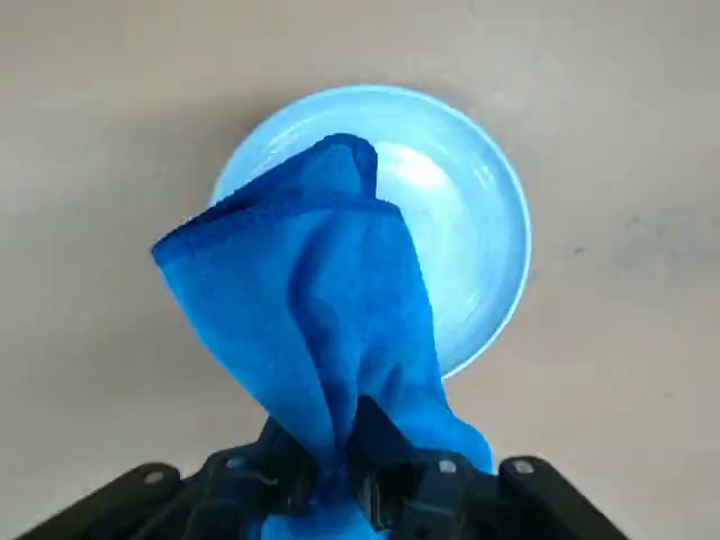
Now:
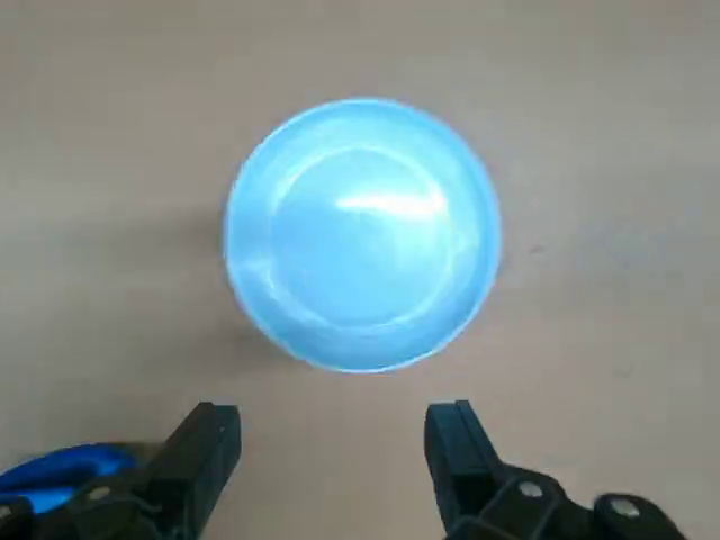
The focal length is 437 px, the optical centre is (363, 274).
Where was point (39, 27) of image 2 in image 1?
out of view
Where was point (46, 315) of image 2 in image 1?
[39, 339]
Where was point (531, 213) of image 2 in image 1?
[575, 209]
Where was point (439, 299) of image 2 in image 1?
[459, 316]
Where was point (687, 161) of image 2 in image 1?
out of view
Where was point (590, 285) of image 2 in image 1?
[644, 290]
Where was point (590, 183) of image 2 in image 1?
[655, 169]
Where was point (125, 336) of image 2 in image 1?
[122, 358]
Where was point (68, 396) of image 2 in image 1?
[76, 414]
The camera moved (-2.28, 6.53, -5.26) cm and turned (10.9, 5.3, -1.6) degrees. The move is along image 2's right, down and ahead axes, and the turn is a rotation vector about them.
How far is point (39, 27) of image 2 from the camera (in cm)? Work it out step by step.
In image 1: out of view, so can't triangulate
Depth by eye ≈ 30.1 cm
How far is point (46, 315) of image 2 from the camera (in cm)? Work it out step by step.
In image 1: (39, 339)
Lens distortion: small
With the camera's turn undone = (39, 339) rotated by (-10.9, -5.3, 1.6) degrees = (-50, 426)
Shift in y = 426 − 315 = 111 px
Pixels from centre = 426 − 274 = 152 px
Depth = (focal length × move down − pixels from centre × move ahead) / shift = (437 × 6.53 − 152 × (-5.26)) / 111 = (2853.61 − (-799.52)) / 111 = 3653.13 / 111 = 32.9 cm
